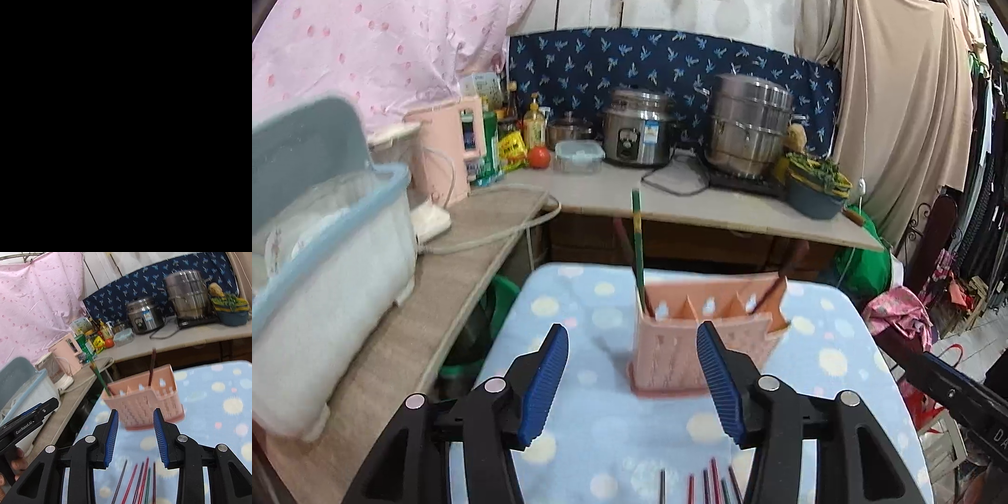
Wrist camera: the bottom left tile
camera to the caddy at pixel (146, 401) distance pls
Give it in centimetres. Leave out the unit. 31.5
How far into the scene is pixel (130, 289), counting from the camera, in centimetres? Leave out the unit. 102.9
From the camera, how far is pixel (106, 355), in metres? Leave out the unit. 0.960
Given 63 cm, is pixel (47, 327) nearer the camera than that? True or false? False
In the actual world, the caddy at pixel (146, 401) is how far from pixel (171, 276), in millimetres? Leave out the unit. 771
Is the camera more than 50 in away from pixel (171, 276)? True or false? False
